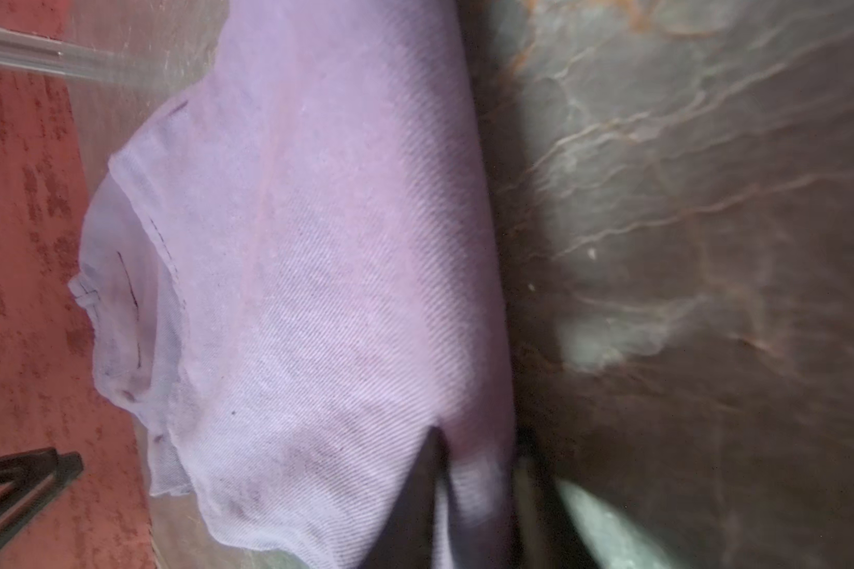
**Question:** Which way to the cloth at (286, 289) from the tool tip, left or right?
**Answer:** left

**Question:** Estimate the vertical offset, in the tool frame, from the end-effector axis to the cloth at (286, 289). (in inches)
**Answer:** up 1.0

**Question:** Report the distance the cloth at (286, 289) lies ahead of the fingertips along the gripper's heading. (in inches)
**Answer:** 1.5

